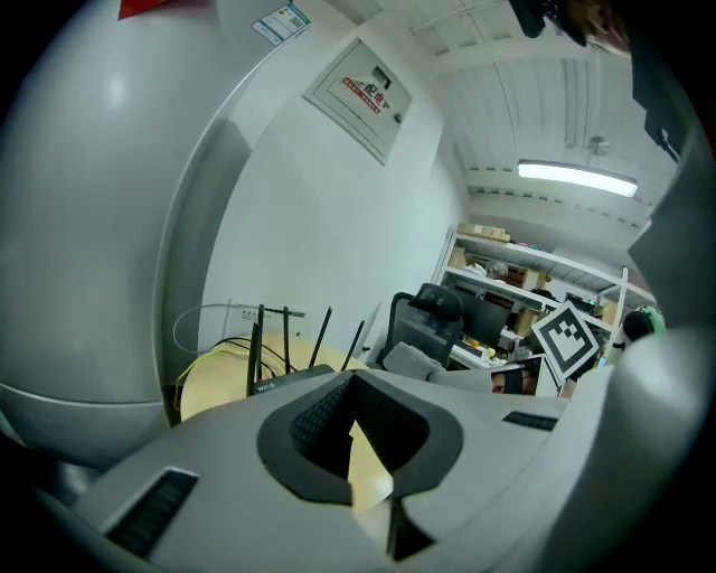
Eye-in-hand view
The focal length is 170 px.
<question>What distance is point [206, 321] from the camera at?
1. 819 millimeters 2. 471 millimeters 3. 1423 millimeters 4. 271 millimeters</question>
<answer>2</answer>
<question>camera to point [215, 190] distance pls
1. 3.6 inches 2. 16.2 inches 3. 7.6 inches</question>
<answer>2</answer>
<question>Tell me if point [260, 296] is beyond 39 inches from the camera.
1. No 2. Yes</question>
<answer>1</answer>
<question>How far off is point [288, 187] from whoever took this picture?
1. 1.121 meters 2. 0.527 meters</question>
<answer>2</answer>
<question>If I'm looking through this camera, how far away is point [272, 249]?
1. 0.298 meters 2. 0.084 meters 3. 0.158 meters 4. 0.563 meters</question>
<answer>4</answer>
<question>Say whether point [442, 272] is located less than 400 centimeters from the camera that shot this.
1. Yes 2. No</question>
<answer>1</answer>
